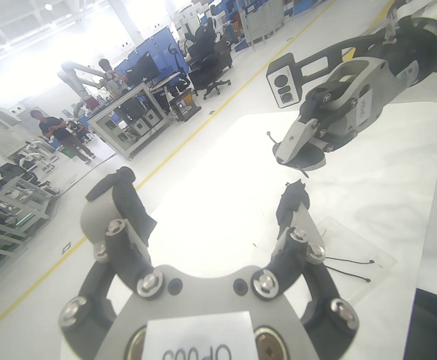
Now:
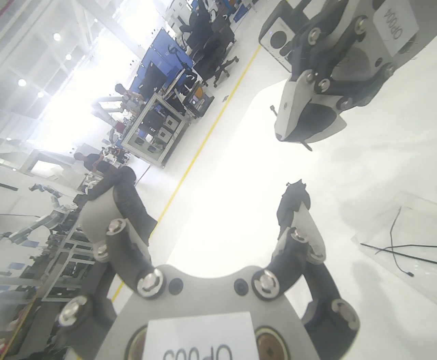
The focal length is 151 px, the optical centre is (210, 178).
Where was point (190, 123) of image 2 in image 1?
[171, 123]
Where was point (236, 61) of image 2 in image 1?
[228, 84]
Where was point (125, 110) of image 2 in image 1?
[103, 88]
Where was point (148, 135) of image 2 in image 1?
[122, 122]
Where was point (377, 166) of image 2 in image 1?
[319, 196]
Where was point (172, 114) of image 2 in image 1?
[155, 109]
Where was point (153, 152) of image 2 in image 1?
[123, 141]
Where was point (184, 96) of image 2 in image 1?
[172, 97]
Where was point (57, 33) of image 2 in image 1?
out of view
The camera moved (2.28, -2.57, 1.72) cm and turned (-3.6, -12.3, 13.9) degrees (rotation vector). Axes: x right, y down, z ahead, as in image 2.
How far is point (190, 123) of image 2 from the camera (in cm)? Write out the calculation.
Match in image 1: (171, 123)
Lens distortion: small
Without the rotation = (171, 123) rotated by (3.6, 12.3, -13.9) degrees = (191, 122)
Disparity in x = 191 − 190 = 1 px, too small to triangulate
Estimated depth ≈ 334.1 cm
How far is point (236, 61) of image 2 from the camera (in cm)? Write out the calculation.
Match in image 1: (228, 84)
Lens distortion: small
Without the rotation = (228, 84) rotated by (3.6, 12.3, -13.9) degrees = (237, 61)
Disparity in x = 237 − 236 = 1 px, too small to triangulate
Estimated depth ≈ 303.0 cm
